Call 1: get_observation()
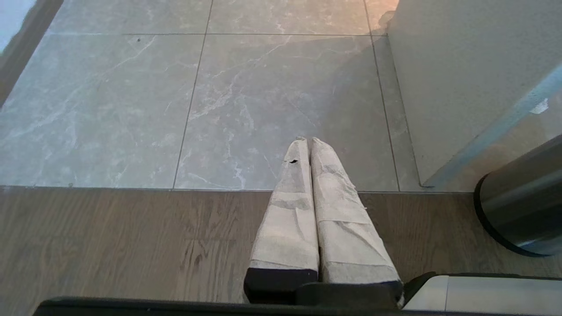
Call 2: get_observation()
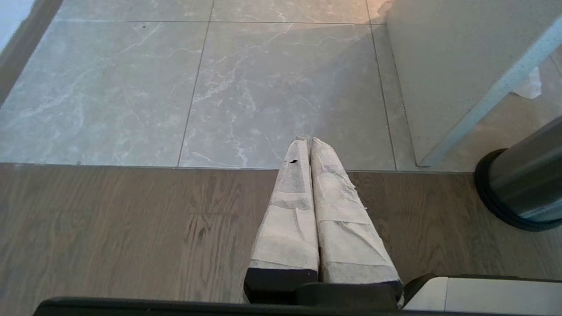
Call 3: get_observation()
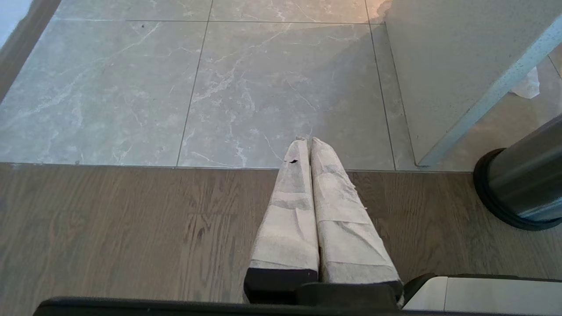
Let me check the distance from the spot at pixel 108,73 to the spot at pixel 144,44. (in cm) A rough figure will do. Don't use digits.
Seventeen centimetres.

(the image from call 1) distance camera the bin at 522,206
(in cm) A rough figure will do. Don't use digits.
Sixty-two centimetres.

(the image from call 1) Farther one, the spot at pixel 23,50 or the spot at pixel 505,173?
The spot at pixel 23,50.

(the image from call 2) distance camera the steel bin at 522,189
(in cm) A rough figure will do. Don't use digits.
Sixty-five centimetres.

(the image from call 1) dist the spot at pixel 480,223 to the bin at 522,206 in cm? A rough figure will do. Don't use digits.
Twelve centimetres.

